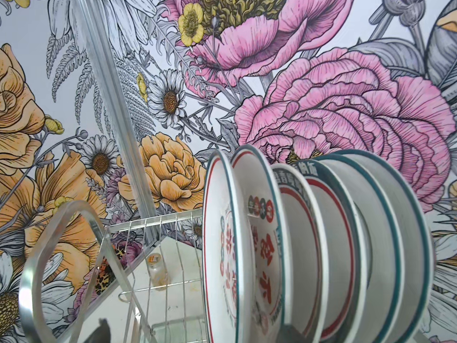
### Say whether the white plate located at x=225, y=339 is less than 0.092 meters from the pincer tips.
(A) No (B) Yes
(A)

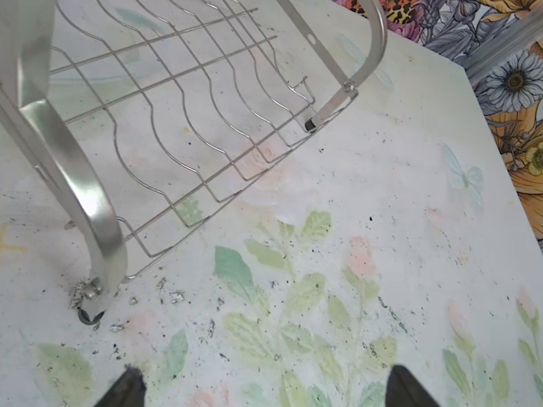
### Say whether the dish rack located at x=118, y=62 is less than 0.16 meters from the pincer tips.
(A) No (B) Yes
(A)

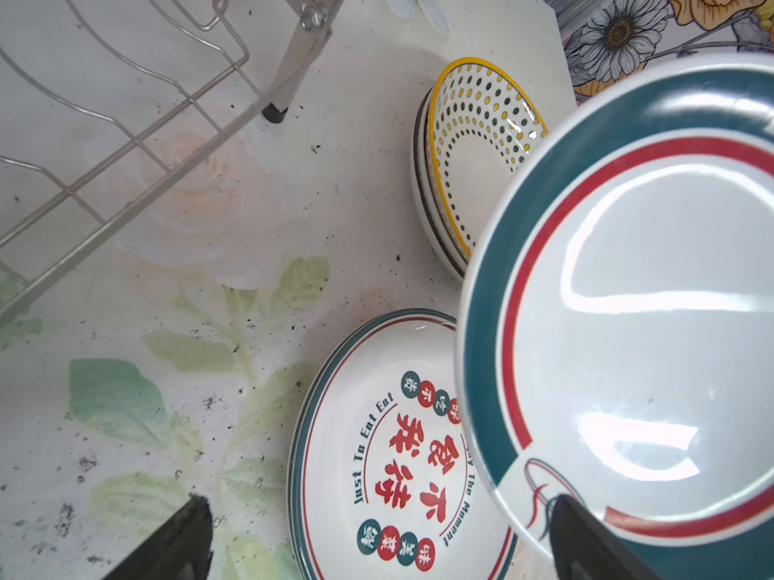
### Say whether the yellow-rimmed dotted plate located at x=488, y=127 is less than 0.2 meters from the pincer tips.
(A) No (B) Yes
(A)

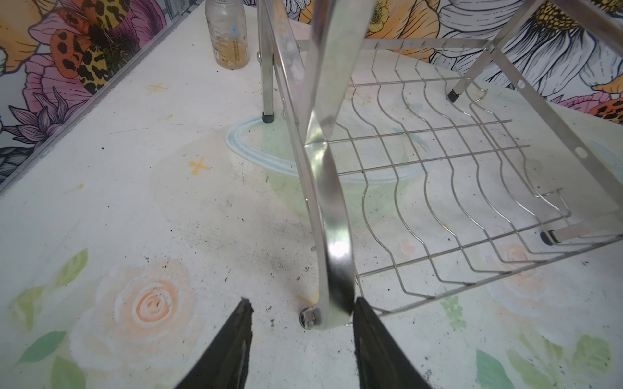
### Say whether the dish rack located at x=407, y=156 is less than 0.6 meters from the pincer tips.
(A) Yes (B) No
(A)

